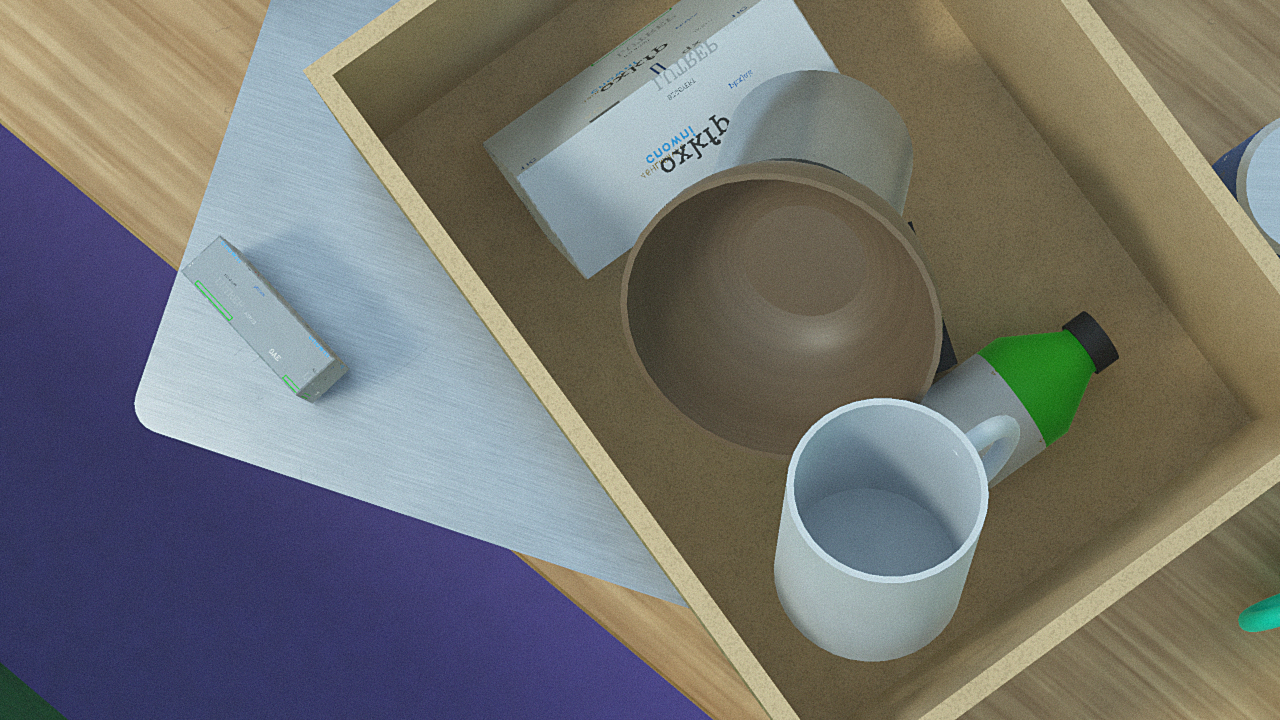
Measured from the camera, the box @ (x=265, y=320) is 1.42 meters away.
Measured from the camera, the mug @ (x=883, y=521) is 1.34 meters away.
Measured from the camera, the bowl @ (x=779, y=304) is 1.35 meters away.
Measured from the camera, the point at (x=282, y=665) is 2.26 meters away.
Measured from the camera, the point at (x=429, y=494) is 1.49 meters away.
Measured from the camera, the point at (x=1200, y=586) is 1.49 meters away.
Comparing the point at (x=372, y=135) and the point at (x=772, y=642), the more distant object is the point at (x=772, y=642).
